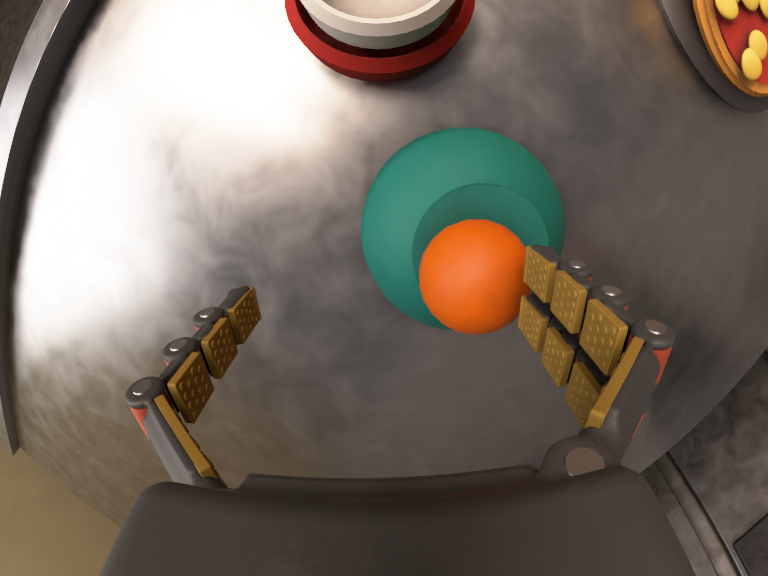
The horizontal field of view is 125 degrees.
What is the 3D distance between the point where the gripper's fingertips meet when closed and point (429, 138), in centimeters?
14.4

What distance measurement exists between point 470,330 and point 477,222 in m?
0.061

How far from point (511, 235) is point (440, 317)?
0.202 ft

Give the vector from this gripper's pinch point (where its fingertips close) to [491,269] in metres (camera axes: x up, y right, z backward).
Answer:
(0.013, 0.052, -0.004)

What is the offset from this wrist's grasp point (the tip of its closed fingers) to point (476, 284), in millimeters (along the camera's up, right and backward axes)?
(5, 44, -6)

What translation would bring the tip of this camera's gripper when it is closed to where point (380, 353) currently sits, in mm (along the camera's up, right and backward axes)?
(-66, -6, -198)

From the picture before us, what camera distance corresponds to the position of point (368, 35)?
177 mm

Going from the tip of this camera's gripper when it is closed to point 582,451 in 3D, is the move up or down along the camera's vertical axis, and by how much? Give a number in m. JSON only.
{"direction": "down", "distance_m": 0.025}

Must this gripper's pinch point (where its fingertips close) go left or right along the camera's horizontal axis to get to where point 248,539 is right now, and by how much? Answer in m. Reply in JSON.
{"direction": "left", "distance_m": 0.021}

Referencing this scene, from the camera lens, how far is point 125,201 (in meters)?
0.298

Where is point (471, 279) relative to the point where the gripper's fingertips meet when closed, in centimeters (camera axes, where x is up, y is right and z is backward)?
(0.8, 4.2, -0.6)

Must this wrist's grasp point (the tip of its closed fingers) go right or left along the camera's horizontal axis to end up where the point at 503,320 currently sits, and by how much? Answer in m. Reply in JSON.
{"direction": "right", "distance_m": 0.063}

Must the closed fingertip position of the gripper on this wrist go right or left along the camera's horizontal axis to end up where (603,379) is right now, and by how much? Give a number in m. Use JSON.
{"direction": "right", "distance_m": 0.074}

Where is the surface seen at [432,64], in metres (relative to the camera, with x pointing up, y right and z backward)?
(0.177, 0.038, -0.239)

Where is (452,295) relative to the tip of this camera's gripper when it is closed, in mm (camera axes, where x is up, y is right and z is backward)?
(-1, 33, -12)

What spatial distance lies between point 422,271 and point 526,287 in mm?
60

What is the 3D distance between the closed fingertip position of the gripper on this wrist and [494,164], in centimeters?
13.7

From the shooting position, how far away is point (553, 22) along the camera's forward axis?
0.228m

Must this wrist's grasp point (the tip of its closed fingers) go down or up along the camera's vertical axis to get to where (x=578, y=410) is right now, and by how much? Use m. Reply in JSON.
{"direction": "down", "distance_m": 0.041}

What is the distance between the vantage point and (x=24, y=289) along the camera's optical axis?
1.128ft
